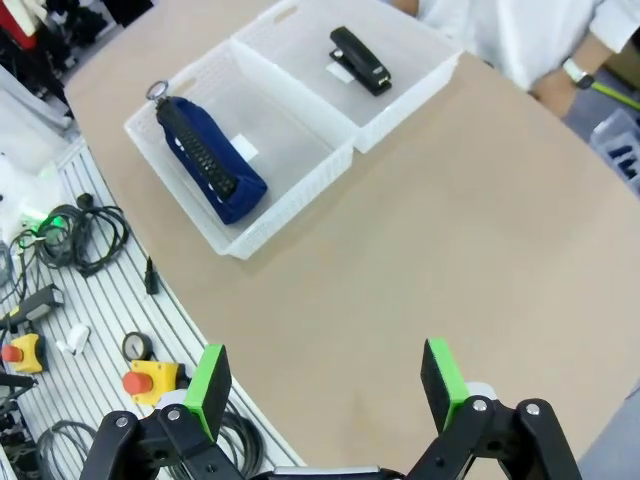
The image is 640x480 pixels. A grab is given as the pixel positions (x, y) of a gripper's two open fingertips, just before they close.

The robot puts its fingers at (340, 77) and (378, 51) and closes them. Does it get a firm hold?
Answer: Yes

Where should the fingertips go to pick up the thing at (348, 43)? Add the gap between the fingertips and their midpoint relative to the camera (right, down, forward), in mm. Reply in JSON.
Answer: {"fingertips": [[341, 72], [376, 51]], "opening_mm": 68, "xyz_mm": [59, -282, 500]}

